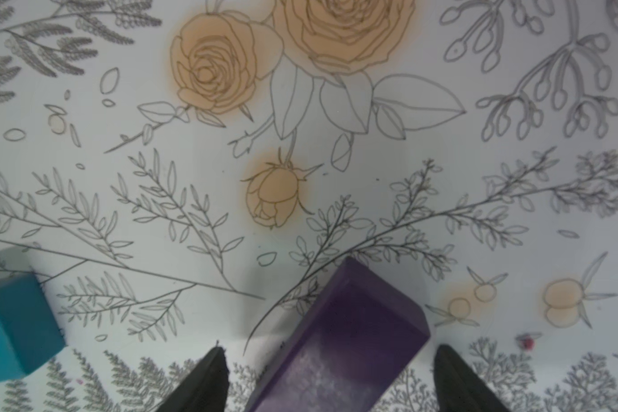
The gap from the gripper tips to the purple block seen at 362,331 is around 0.02 meters.
